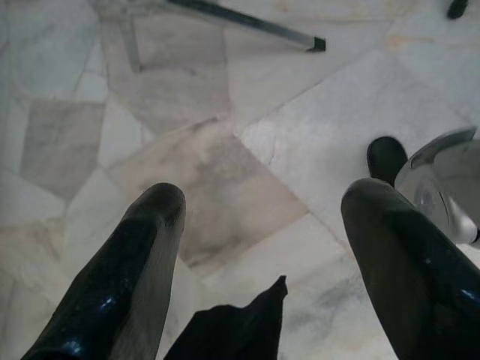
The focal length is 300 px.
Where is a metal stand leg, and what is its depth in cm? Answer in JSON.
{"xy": [127, 28], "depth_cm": 69.0}
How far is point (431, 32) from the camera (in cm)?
54.1
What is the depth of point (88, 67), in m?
0.747
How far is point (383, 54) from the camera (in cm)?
56.3
